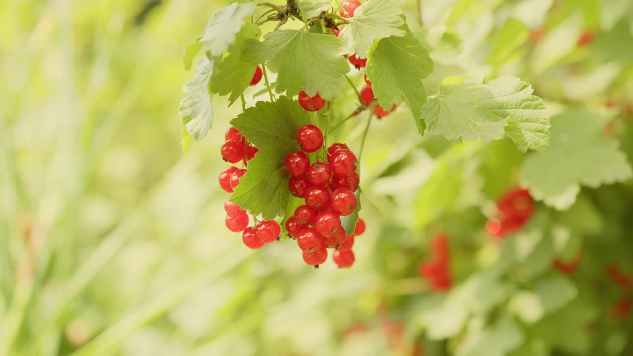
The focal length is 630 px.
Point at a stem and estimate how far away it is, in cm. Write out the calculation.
Location: (365, 135)
Edges: (359, 162), (372, 111)
Size in pixels = √((372 - 359)² + (162 - 111)²) = 53 px
Actual size ≈ 2.1 cm
Distance = focal length · actual size / size in pixels = 630 · 2.1 / 53 = 25.0 cm
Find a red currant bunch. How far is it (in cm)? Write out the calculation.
Location: (323, 198)
Edges: (315, 126), (324, 261)
Size in pixels = √((324 - 315)² + (261 - 126)²) = 135 px
Actual size ≈ 4.7 cm
Distance = focal length · actual size / size in pixels = 630 · 4.7 / 135 = 21.9 cm
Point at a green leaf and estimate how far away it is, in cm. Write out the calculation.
Location: (488, 112)
Edges: (423, 109), (546, 116)
Size in pixels = √((546 - 423)² + (116 - 109)²) = 123 px
Actual size ≈ 4.3 cm
Distance = focal length · actual size / size in pixels = 630 · 4.3 / 123 = 22.0 cm
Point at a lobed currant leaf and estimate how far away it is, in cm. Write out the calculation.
Location: (302, 61)
Edges: (247, 44), (345, 72)
Size in pixels = √((345 - 247)² + (72 - 44)²) = 102 px
Actual size ≈ 3.4 cm
Distance = focal length · actual size / size in pixels = 630 · 3.4 / 102 = 21.0 cm
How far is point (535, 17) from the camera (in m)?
0.337
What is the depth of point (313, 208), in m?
0.219
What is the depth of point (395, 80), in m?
0.218
